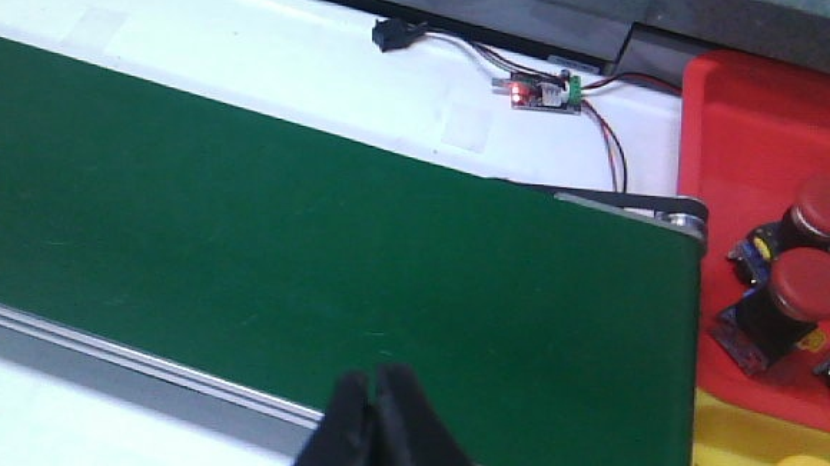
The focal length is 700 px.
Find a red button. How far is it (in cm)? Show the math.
Location: (799, 280)
Endpoints: (799, 248), (799, 319)
Span in the image = 319 - 248 = 71 px
Real span ~ 3.5 cm
Distance = focal length * real span / span in the image = 700 * 3.5 / 71 = 34.5 cm
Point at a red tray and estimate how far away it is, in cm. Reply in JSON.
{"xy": [754, 137], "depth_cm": 48.4}
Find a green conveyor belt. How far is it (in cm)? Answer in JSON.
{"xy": [272, 255], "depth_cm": 33.3}
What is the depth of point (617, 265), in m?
0.342
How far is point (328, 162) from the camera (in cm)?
36.6
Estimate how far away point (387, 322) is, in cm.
31.7
